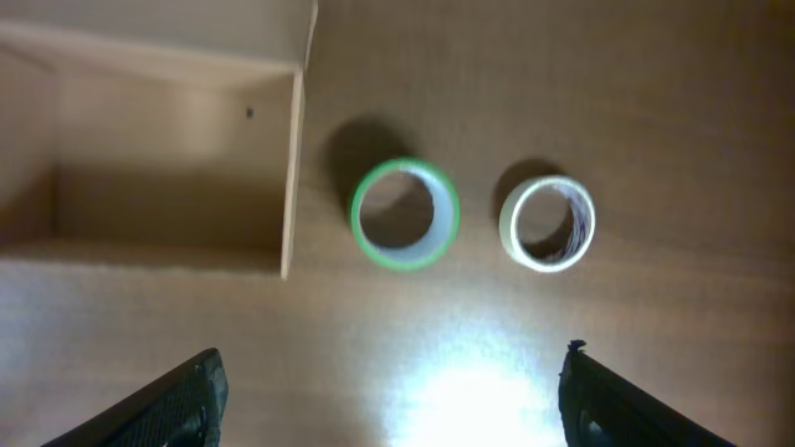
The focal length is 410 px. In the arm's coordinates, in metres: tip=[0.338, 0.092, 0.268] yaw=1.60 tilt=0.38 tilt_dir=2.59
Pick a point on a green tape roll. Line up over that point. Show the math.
Green tape roll: pixel (406, 258)
Where the gripper would land: (330, 226)
Offset right in the image ≈ 0.061 m
Offset up in the image ≈ -0.024 m
Image right, in the arm's axes = (cos(yaw), sin(yaw)) = (cos(1.60), sin(1.60)) = (-0.029, 1.000)
Image up, in the arm's axes = (-sin(yaw), cos(yaw)) = (-1.000, -0.029)
Move = offset right · image right + offset up · image up = 0.061 · (-0.029, 1.000) + (-0.024) · (-1.000, -0.029) = (0.022, 0.062) m
Target = tip + move = (0.338, 0.092) + (0.022, 0.062) = (0.360, 0.154) m
Length of the move = √(0.022² + 0.062²) = 0.066 m
Already lined up (within 0.02 m)? 0.066 ≥ 0.02, so no
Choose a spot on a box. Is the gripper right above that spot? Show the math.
Box: pixel (153, 86)
Where the gripper would land: (330, 226)
Offset right in the image ≈ -0.140 m
Offset up in the image ≈ 0.117 m
Image right, in the arm's axes = (cos(yaw), sin(yaw)) = (cos(1.60), sin(1.60)) = (-0.029, 1.000)
Image up, in the arm's axes = (-sin(yaw), cos(yaw)) = (-1.000, -0.029)
Move = offset right · image right + offset up · image up = -0.140 · (-0.029, 1.000) + 0.117 · (-1.000, -0.029) = (-0.113, -0.143) m
Target = tip + move = (0.338, 0.092) + (-0.113, -0.143) = (0.225, -0.051) m
Length of the move = √((-0.113)² + (-0.143)²) = 0.182 m
Lined up (within 0.02 m)? 0.182 ≥ 0.02, so no
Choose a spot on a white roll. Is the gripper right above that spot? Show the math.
White roll: pixel (559, 261)
Where the gripper would land: (330, 226)
Offset right in the image ≈ 0.223 m
Offset up in the image ≈ -0.038 m
Image right, in the arm's axes = (cos(yaw), sin(yaw)) = (cos(1.60), sin(1.60)) = (-0.029, 1.000)
Image up, in the arm's axes = (-sin(yaw), cos(yaw)) = (-1.000, -0.029)
Move = offset right · image right + offset up · image up = 0.223 · (-0.029, 1.000) + (-0.038) · (-1.000, -0.029) = (0.032, 0.224) m
Target = tip + move = (0.338, 0.092) + (0.032, 0.224) = (0.370, 0.316) m
Length of the move = √(0.032² + 0.224²) = 0.226 m
Lined up (within 0.02 m)? 0.226 ≥ 0.02, so no
